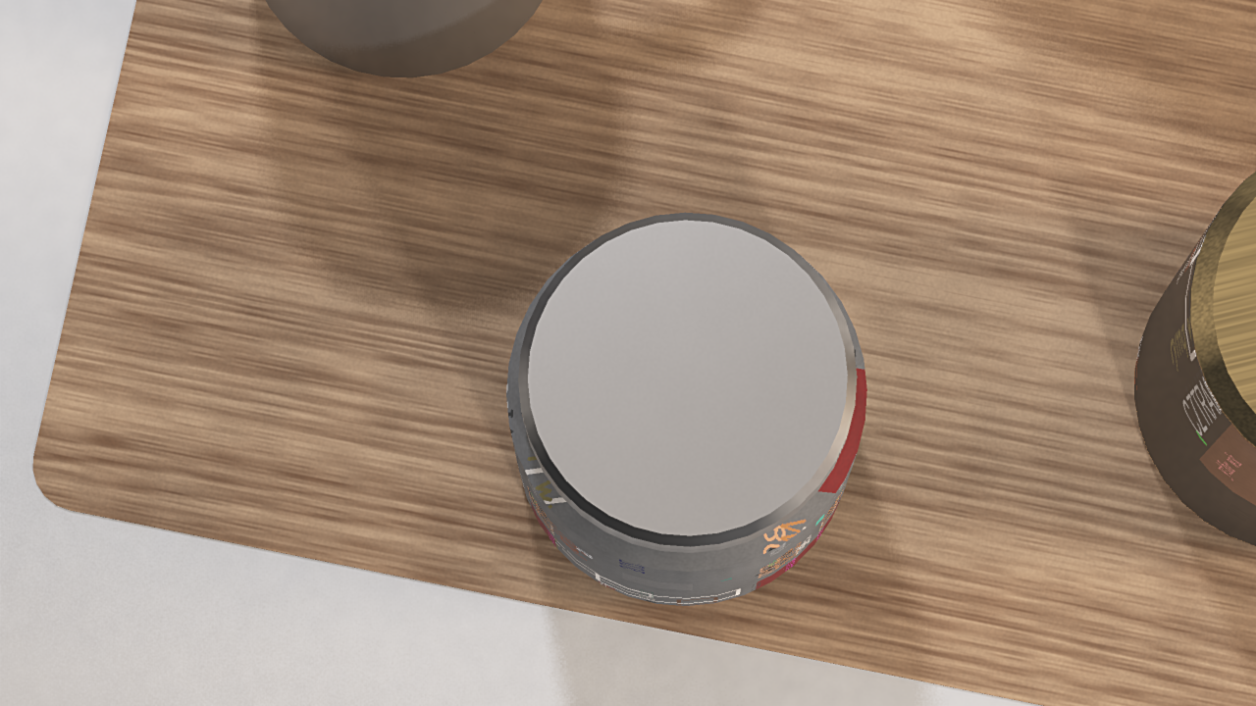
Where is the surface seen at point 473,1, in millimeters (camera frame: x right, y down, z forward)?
(-33, -76, 934)

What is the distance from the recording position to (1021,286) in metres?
0.976

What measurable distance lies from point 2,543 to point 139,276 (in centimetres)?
6.8

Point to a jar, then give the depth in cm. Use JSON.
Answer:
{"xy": [686, 408], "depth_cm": 87.7}

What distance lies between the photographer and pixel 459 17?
0.940 m

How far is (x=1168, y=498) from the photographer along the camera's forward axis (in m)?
0.968

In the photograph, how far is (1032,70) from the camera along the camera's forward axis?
98.4 centimetres

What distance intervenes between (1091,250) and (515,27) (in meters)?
0.140

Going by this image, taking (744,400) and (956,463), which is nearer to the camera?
(744,400)

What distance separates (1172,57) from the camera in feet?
3.231

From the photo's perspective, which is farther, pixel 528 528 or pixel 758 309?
pixel 528 528

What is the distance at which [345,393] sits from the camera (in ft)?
3.192

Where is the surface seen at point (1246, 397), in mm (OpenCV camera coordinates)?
(123, 9, 861)

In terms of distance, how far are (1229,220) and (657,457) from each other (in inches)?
4.91

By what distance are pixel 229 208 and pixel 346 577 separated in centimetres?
8.8

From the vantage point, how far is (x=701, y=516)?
873 mm

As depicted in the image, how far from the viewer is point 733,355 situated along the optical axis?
0.879 metres
